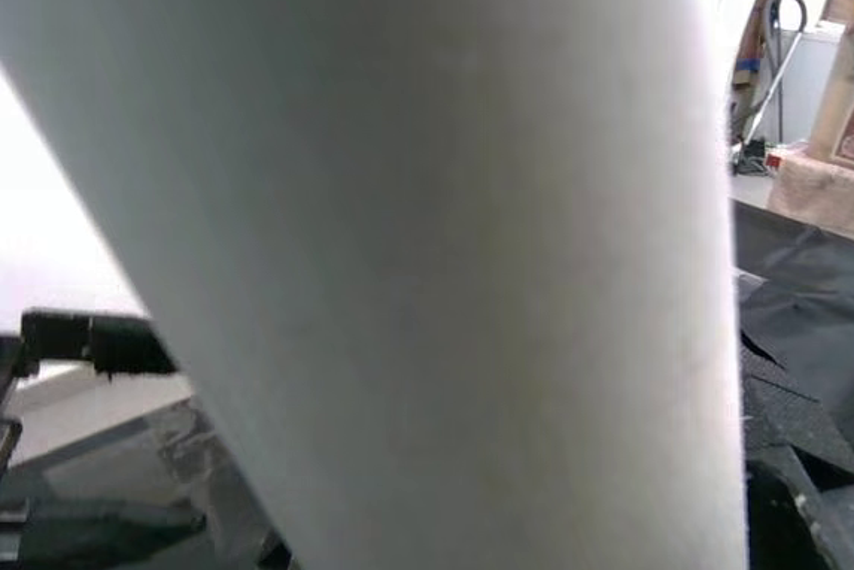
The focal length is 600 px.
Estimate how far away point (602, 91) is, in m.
0.044
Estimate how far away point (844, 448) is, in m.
0.068
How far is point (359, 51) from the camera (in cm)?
4.0
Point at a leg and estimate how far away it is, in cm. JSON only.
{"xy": [404, 246], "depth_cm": 4.5}
